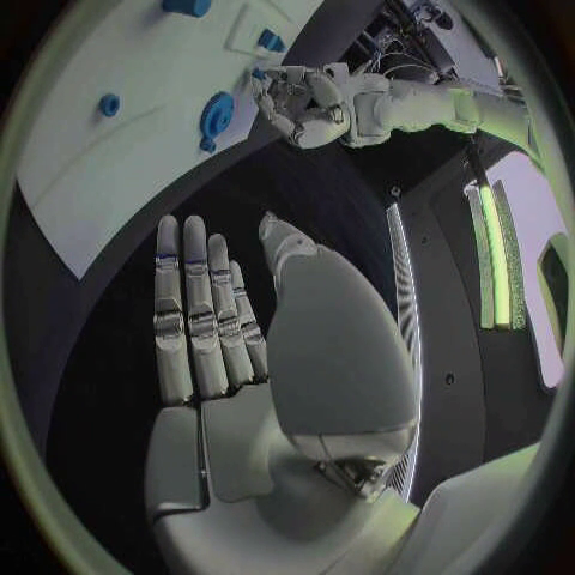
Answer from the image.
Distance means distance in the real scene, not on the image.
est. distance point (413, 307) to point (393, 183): 1.79 metres
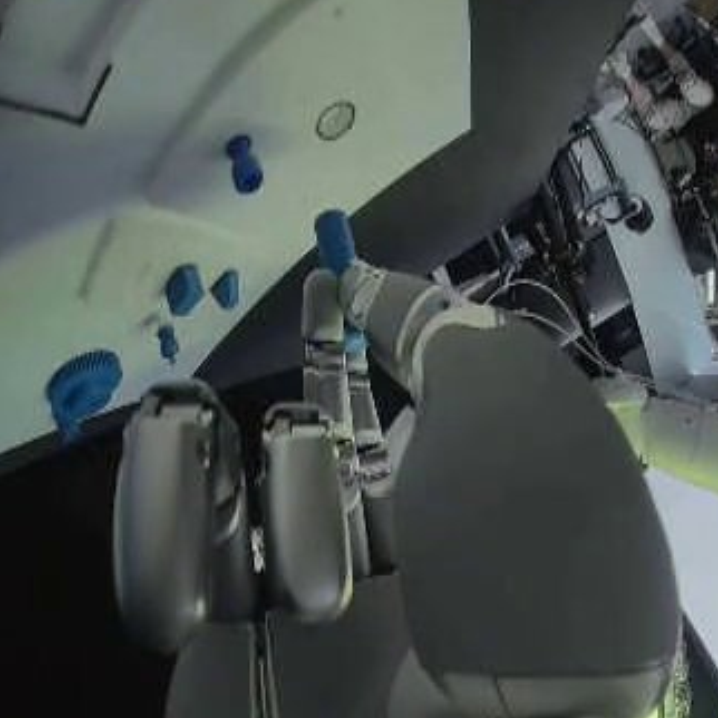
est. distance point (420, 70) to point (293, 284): 0.21 metres
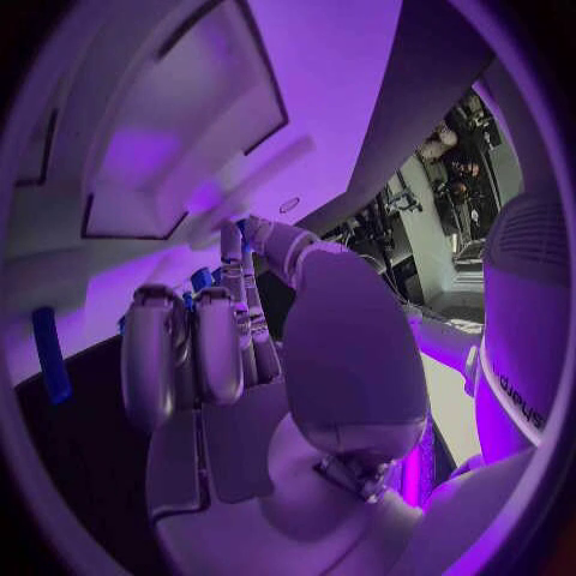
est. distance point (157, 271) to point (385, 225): 0.68 metres
